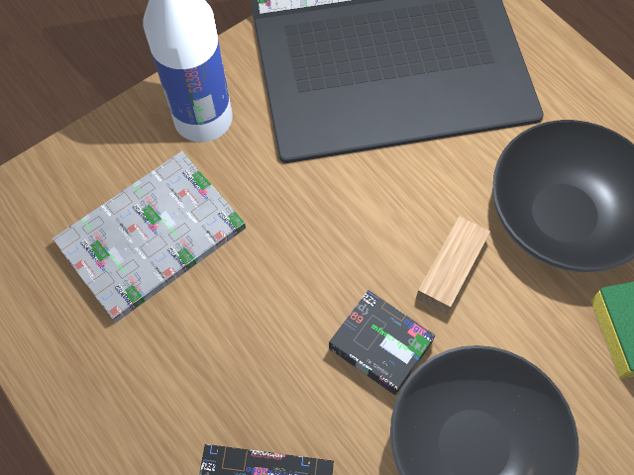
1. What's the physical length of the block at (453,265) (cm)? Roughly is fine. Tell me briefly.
Approximately 11 cm.
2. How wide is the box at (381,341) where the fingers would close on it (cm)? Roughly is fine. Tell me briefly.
Something like 9 cm.
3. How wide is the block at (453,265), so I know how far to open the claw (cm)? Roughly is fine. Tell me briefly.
4 cm, roughly.
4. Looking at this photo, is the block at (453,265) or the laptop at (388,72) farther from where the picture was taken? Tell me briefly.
I'd go with the laptop.
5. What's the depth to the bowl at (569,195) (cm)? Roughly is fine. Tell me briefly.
Its depth is about 93 cm.
